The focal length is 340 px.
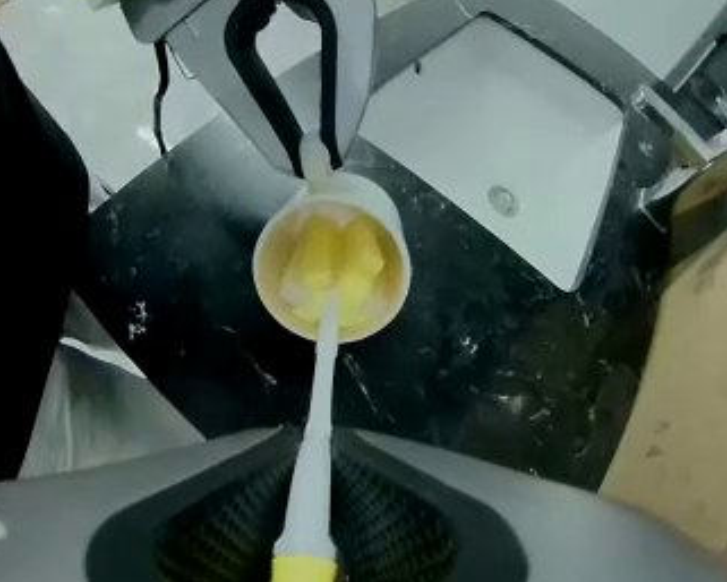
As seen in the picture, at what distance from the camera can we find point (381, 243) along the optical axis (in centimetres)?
17.3

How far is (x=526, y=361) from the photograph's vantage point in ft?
0.925

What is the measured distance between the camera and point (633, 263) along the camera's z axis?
1.146ft

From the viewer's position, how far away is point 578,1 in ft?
4.799

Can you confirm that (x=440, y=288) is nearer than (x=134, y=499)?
No

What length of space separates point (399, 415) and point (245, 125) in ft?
0.710

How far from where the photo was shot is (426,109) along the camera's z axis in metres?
0.367

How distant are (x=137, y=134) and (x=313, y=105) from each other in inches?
52.94

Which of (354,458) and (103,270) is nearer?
(354,458)

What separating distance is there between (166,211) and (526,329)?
32.9cm

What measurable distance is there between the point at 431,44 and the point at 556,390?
0.451 meters

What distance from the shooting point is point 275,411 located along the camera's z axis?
0.231 metres

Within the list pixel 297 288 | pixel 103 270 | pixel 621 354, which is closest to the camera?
pixel 297 288

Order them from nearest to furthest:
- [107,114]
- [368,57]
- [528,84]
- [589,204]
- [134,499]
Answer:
[134,499] < [368,57] < [589,204] < [528,84] < [107,114]

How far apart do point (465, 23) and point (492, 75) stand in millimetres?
124

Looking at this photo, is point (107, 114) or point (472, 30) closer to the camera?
point (472, 30)

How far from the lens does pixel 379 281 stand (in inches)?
7.09

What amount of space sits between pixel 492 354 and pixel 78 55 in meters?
2.339

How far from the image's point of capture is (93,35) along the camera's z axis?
128.6 cm

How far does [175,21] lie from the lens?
0.115m

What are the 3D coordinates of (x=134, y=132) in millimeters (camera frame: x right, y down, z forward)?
(-984, -683, 1183)

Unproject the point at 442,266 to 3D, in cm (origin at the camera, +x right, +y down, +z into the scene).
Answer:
(6.8, -2.1, 29.3)

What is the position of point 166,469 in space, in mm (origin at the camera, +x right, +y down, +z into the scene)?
(-44, 42, 66)
